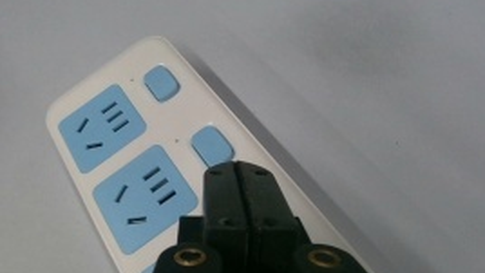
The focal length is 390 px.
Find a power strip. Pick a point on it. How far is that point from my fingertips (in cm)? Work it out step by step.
Where the fingertips would meet: pixel (226, 187), depth ~ 11.2 cm
Power strip: pixel (123, 169), depth ~ 16.1 cm
Ahead = object depth - fingertip depth = 16.1 - 11.2 = 4.9 cm
Right of the fingertips ~ -3.8 cm
Down from the fingertips ~ -0.5 cm
Straight-line distance = sqrt(ahead**2 + right**2 + down**2) = sqrt(4.9**2 + (-3.8)**2 + (-0.5)**2) = 6.2 cm
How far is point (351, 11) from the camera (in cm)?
19.8
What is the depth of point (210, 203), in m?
0.085
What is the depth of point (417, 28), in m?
0.183
